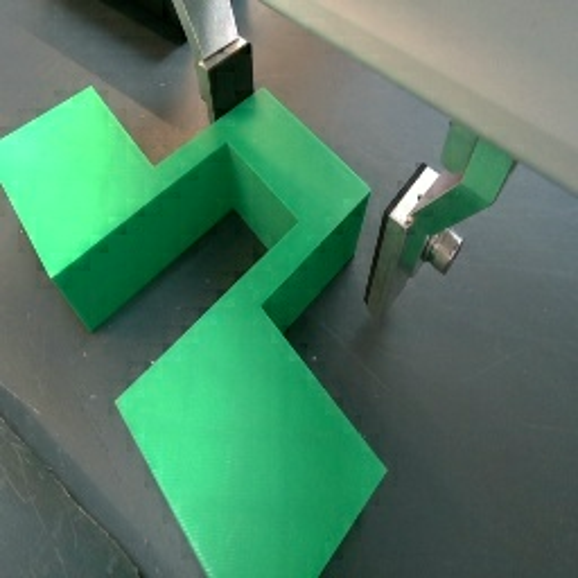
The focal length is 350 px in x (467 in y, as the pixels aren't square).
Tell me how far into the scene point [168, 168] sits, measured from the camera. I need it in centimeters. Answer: approx. 14.6 centimeters
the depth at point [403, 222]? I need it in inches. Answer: approx. 4.3 inches
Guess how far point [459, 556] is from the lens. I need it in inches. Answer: approx. 4.3 inches
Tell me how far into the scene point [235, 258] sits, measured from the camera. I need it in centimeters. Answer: approx. 15.3 centimeters
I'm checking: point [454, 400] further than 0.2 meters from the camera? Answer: no
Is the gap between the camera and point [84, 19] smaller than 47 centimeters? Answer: yes
